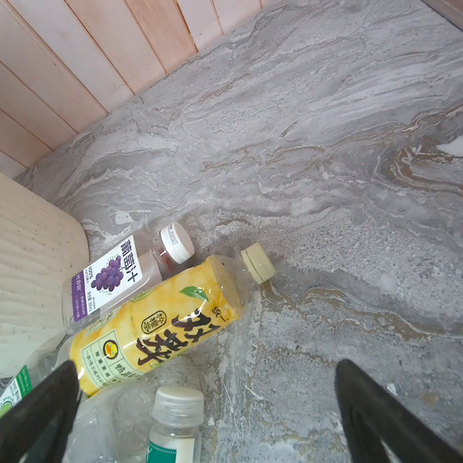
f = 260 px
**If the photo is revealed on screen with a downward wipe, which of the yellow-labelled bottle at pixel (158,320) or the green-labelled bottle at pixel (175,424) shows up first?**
the yellow-labelled bottle

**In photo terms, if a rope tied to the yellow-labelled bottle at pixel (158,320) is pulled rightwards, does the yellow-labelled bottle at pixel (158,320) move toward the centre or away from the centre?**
toward the centre

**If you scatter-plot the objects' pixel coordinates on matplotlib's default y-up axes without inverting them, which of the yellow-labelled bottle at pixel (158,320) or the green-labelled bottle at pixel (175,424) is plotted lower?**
the yellow-labelled bottle

